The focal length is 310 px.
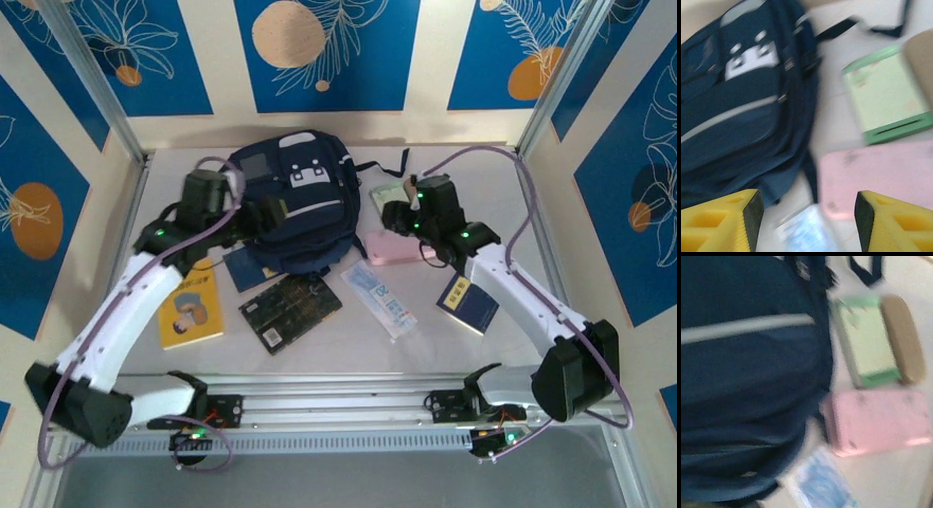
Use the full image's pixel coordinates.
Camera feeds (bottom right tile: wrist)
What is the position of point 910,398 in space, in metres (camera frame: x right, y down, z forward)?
(0.166, 0.027, 0.505)

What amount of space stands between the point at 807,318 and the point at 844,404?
0.13 metres

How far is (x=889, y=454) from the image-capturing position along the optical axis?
48.9 centimetres

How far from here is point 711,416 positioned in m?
0.28

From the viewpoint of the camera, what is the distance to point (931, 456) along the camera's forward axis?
544mm

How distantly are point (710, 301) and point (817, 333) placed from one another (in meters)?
0.13

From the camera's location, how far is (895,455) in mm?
496

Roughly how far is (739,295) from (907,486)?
38.1 cm

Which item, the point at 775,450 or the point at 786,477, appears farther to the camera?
the point at 786,477

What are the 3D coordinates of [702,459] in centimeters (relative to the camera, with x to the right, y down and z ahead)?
(-9.0, 6.6, 26.2)

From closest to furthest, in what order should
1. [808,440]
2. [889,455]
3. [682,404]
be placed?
1. [682,404]
2. [808,440]
3. [889,455]

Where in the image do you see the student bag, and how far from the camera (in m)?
(691,347), 0.281 m

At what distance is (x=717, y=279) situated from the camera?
0.33 metres

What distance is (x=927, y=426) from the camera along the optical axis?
1.684 feet

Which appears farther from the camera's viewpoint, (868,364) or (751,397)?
(868,364)

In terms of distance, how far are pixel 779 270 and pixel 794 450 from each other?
212 mm

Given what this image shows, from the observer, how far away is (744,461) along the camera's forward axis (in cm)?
29.3

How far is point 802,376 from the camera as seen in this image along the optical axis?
351 mm
